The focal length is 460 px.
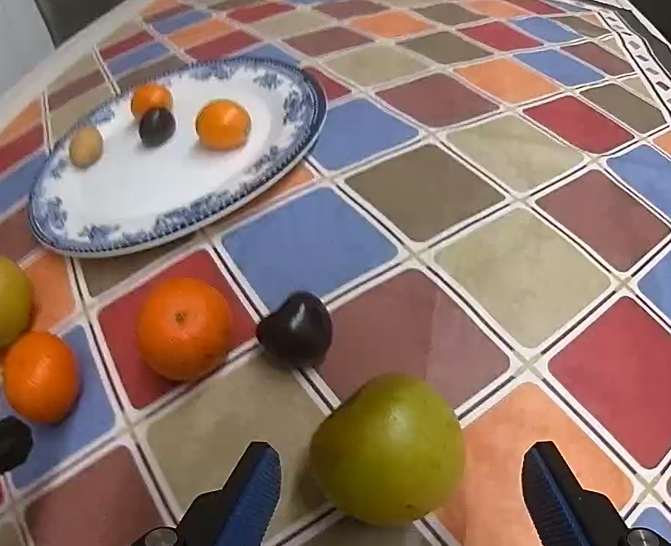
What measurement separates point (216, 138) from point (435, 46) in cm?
23.1

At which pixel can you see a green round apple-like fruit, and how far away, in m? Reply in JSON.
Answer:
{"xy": [386, 450], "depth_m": 0.117}

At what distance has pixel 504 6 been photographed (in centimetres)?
47.1

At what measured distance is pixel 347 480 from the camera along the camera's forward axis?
0.120 meters

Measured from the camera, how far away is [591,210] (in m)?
0.232

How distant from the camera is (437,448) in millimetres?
119

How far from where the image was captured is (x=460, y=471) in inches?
4.90

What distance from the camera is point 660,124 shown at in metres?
0.299

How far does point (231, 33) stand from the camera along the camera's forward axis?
1.438 feet

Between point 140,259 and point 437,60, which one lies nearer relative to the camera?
point 140,259

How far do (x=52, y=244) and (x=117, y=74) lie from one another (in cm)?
27.2

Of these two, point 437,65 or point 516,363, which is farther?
point 437,65

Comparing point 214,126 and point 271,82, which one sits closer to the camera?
point 214,126

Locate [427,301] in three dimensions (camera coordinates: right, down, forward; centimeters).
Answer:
(4.1, 1.3, 20.1)

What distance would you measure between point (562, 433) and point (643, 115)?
303 millimetres

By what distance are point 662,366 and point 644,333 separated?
0.74 inches

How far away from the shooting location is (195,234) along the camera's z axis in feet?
0.790

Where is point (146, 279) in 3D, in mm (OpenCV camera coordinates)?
(-99, 1, 225)
